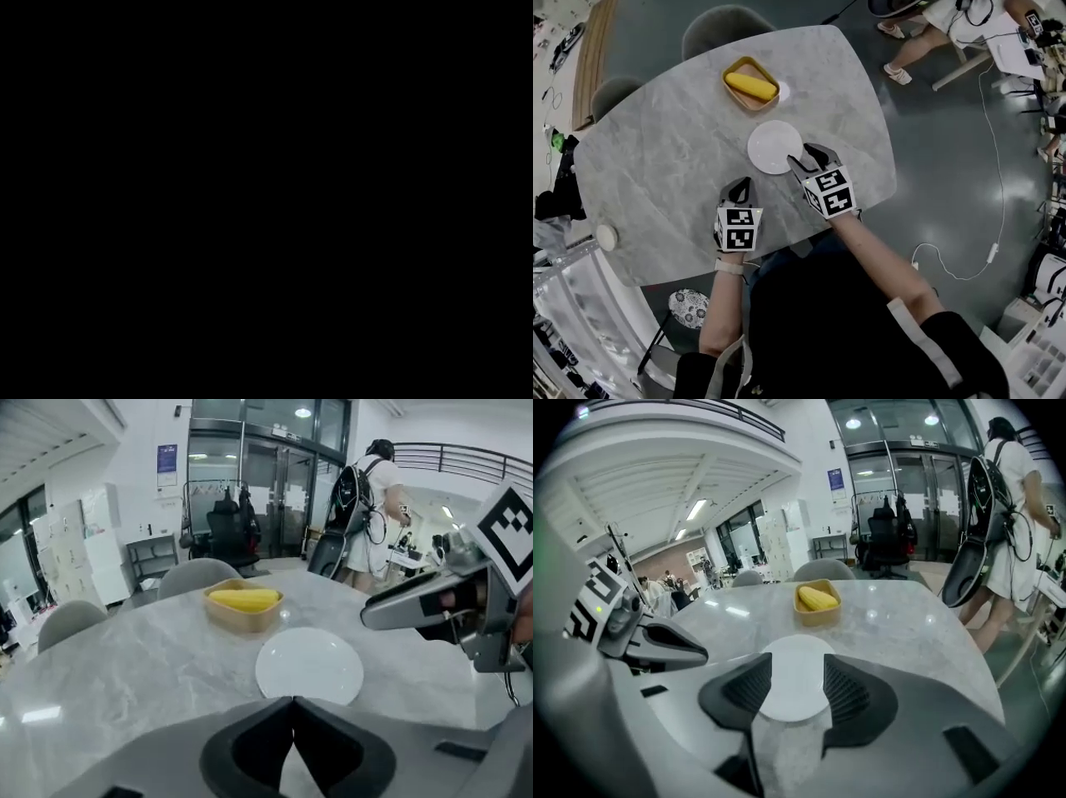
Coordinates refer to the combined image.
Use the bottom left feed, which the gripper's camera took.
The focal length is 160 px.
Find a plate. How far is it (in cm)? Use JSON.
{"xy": [310, 664], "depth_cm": 24.8}
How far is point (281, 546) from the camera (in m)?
3.599
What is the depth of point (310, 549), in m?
3.433
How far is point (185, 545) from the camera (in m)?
2.243
